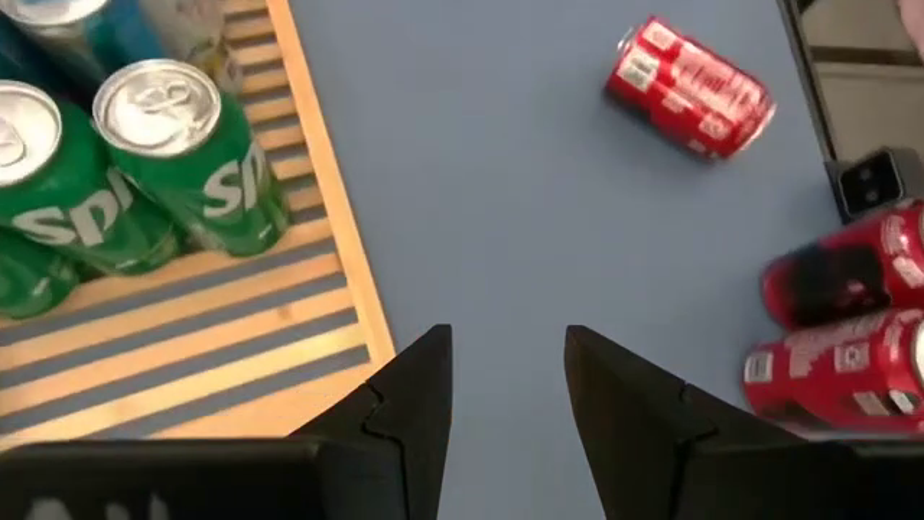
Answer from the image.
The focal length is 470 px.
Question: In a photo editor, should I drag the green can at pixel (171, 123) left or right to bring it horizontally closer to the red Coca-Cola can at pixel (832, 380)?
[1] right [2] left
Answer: [1] right

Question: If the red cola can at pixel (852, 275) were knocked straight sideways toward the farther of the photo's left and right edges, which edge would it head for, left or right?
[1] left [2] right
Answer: [1] left

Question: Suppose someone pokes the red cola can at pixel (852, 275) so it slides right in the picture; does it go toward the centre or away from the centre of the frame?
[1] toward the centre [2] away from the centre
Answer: [2] away from the centre

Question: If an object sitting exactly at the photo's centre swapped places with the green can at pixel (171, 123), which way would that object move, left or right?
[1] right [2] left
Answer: [2] left

